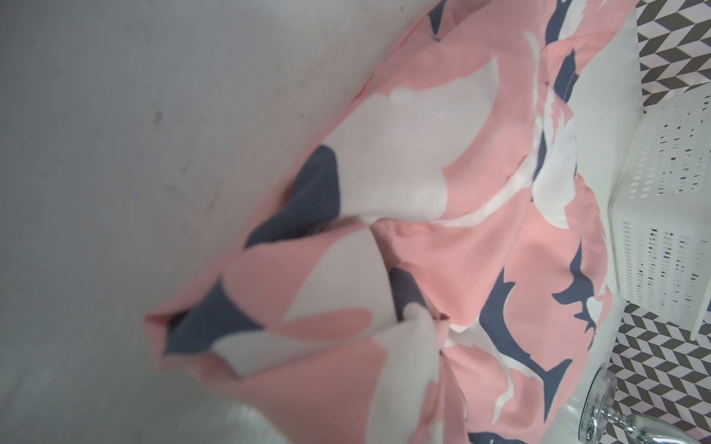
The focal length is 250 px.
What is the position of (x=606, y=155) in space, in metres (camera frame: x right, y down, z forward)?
(0.303, -0.087, 0.312)

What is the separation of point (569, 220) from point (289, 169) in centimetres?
18.4

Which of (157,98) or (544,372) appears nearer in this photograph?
(157,98)

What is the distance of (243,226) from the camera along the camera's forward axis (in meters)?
0.080

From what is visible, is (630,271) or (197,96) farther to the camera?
(630,271)

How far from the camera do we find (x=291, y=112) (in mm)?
84

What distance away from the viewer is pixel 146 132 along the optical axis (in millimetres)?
64

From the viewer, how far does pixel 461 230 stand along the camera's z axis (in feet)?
0.290

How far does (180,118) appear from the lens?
67 millimetres

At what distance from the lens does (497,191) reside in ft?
0.295

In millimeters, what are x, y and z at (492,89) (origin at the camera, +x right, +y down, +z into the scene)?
(41, -42, 80)

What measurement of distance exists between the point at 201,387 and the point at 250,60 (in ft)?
0.321

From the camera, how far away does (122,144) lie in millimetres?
61

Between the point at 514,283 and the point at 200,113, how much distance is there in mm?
176

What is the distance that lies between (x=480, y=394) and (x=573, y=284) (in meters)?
0.099

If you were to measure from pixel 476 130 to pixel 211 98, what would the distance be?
7.9cm

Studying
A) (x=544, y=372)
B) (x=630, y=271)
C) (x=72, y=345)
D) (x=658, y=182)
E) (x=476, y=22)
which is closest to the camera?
(x=72, y=345)

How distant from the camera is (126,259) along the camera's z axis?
6.5 centimetres

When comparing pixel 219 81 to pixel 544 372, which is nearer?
pixel 219 81

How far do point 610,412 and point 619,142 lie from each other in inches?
19.71

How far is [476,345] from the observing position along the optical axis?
0.434ft

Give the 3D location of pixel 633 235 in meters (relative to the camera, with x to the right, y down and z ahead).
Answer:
(0.369, 0.008, 0.341)

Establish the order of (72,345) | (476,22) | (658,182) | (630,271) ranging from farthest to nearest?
(630,271)
(658,182)
(476,22)
(72,345)
